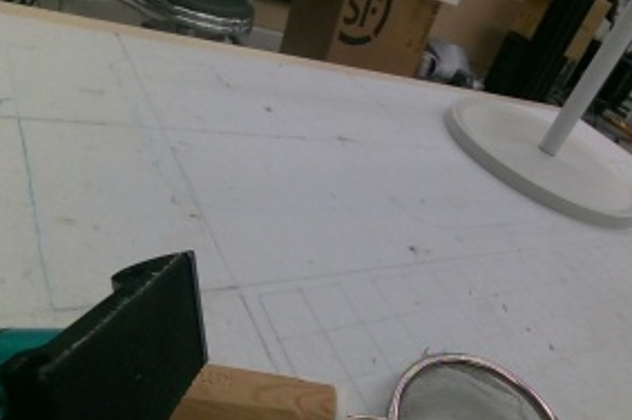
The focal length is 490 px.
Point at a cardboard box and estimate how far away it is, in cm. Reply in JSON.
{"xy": [358, 25], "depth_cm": 176.0}
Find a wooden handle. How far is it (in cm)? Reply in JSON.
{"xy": [253, 407], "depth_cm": 14.4}
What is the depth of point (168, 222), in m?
0.215
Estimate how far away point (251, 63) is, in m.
0.393
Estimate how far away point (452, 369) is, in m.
0.211
